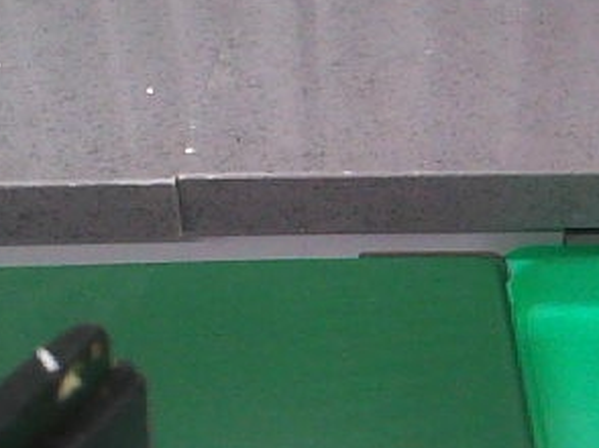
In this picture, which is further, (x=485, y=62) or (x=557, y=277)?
(x=485, y=62)

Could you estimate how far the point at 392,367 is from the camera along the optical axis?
0.479 m

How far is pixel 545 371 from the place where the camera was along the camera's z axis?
22.45 inches

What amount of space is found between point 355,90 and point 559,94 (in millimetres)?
135

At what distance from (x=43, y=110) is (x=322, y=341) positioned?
0.880 feet

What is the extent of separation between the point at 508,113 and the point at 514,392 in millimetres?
221

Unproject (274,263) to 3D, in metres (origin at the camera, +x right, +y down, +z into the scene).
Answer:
(-0.013, 0.021, 0.547)

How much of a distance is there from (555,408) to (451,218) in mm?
120

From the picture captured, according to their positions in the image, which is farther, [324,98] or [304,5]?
[304,5]

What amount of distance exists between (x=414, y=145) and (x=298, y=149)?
0.228 feet

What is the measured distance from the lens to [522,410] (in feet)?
1.485

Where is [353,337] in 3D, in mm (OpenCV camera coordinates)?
(27, 55, 498)

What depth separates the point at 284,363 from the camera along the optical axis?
1.598ft

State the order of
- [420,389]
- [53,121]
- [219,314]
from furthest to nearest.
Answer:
[53,121] > [219,314] > [420,389]

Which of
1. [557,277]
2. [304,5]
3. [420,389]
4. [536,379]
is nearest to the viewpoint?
[420,389]

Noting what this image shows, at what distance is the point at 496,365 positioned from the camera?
0.475 m

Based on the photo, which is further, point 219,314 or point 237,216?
point 237,216

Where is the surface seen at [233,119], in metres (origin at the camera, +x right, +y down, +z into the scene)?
(-0.042, -0.066, 0.637)

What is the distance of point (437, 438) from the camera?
44.3 cm

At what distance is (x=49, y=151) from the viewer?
0.614m

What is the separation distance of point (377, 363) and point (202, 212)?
161 mm

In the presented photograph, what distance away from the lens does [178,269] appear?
0.547 meters

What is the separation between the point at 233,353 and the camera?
19.46 inches
